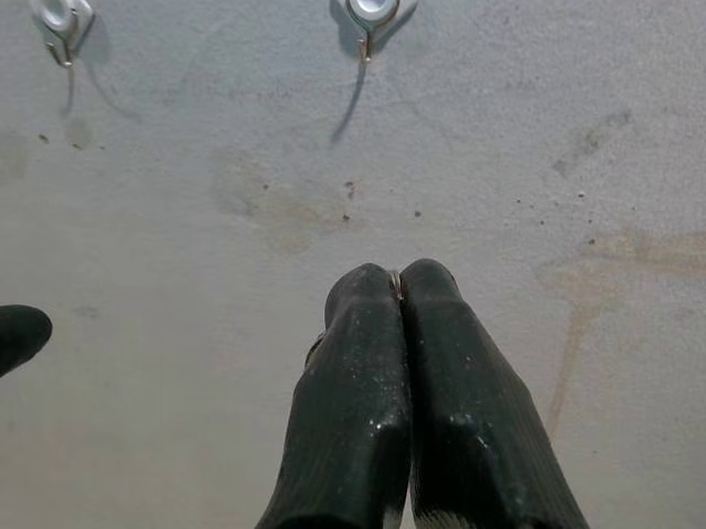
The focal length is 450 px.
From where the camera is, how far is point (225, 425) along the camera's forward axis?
18.86 inches

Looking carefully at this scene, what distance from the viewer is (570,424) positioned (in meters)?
0.363

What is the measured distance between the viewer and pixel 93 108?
363 mm

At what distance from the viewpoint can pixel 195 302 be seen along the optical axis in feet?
1.378

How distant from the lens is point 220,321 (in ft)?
1.382

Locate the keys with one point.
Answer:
(394, 282)

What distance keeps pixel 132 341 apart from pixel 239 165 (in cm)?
23.9

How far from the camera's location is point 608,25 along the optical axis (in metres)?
0.250

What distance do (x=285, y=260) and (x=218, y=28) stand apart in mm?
179

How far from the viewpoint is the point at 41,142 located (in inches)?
15.39

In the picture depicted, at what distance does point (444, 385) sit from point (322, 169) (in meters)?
0.286

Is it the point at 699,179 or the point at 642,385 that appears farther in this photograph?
the point at 642,385

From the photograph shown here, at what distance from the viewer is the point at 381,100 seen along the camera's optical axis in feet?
0.988

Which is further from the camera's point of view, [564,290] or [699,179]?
[564,290]

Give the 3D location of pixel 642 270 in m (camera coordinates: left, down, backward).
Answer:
(-0.194, 0.007, -0.297)

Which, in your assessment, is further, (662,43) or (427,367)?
(662,43)

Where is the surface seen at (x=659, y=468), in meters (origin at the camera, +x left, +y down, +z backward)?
(-0.244, 0.166, -0.354)

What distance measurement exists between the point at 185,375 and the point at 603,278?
0.396 metres
